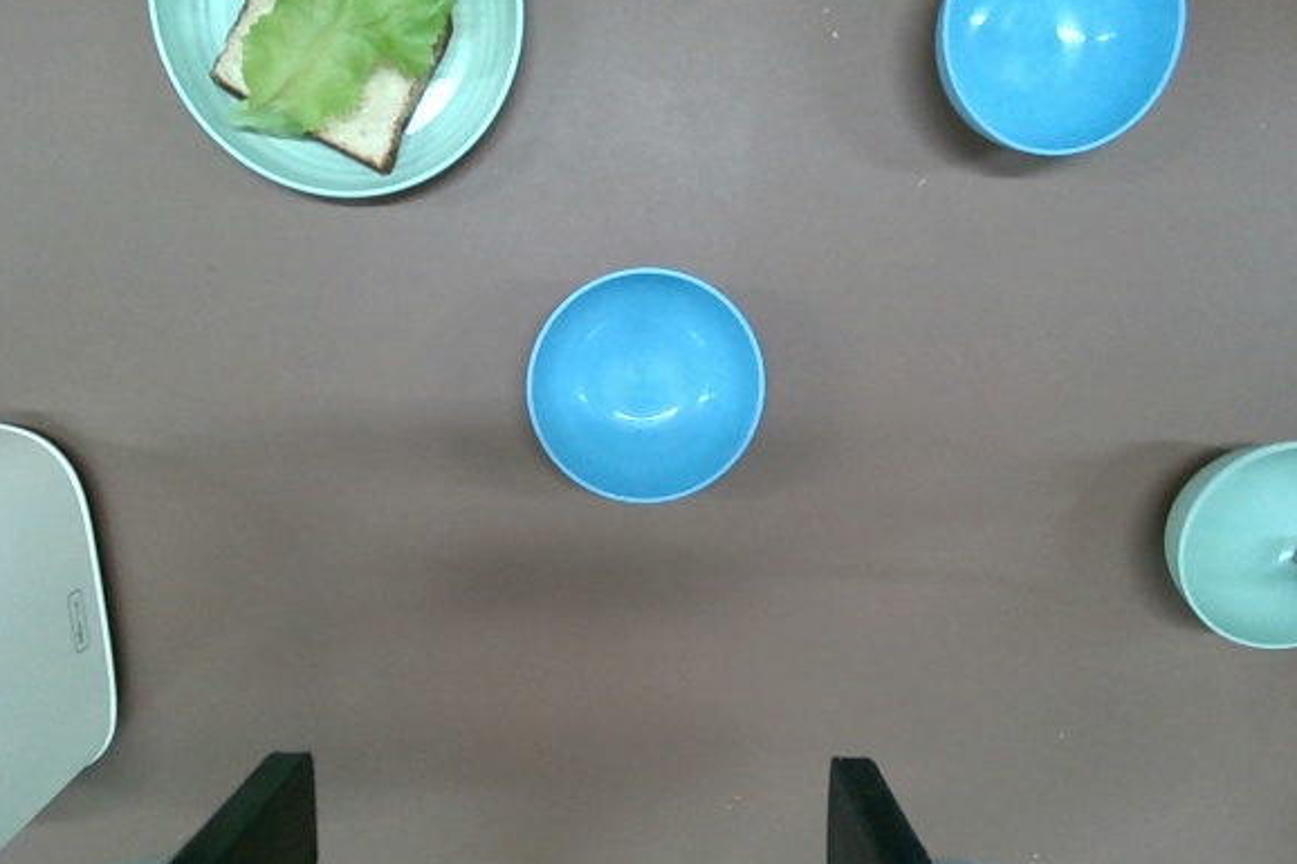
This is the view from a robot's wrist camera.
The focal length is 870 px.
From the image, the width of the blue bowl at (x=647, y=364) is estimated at 0.135 meters.
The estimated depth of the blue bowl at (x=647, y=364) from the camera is 0.533 meters.
